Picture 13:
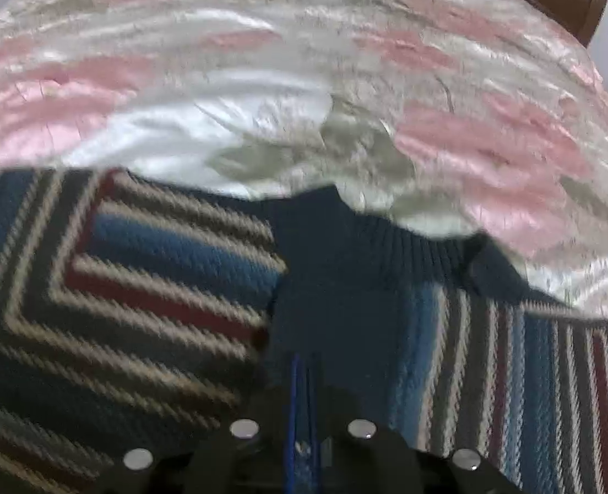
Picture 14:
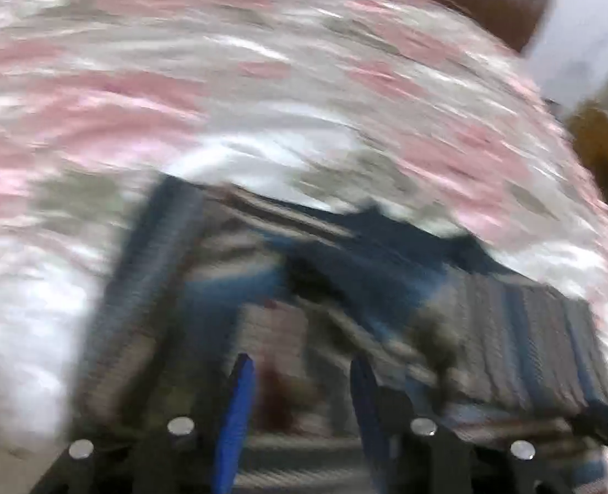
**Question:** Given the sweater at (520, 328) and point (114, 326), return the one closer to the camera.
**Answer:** Point (114, 326).

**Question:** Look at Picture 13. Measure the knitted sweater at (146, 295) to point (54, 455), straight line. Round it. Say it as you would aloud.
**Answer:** Ten centimetres.

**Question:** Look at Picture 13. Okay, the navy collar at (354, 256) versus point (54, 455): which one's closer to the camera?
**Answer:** Point (54, 455).

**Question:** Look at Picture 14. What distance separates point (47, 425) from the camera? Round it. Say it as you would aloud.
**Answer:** Twelve centimetres.

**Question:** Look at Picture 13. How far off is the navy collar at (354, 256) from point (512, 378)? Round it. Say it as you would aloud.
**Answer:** Thirteen centimetres.

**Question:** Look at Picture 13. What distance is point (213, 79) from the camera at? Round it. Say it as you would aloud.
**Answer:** Twenty-eight centimetres.

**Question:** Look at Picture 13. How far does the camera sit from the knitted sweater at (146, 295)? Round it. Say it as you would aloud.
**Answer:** Sixteen centimetres.

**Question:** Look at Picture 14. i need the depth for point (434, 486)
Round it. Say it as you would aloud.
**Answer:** Five centimetres.

